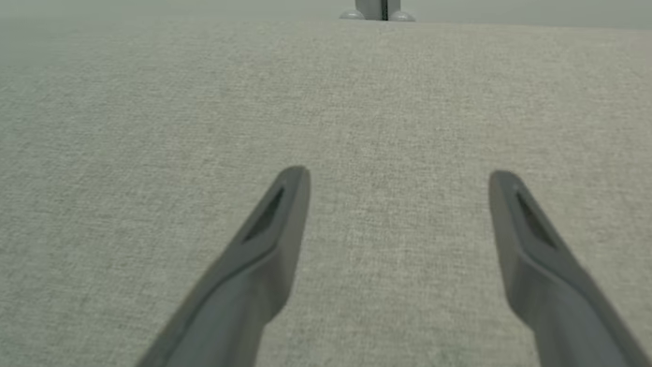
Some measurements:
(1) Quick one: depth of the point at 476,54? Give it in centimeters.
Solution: 28.4
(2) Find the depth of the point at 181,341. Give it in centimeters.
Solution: 7.2
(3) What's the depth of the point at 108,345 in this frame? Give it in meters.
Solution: 0.164
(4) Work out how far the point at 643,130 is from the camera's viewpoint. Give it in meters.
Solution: 0.209
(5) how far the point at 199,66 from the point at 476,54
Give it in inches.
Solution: 6.9
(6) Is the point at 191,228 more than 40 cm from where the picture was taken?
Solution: no
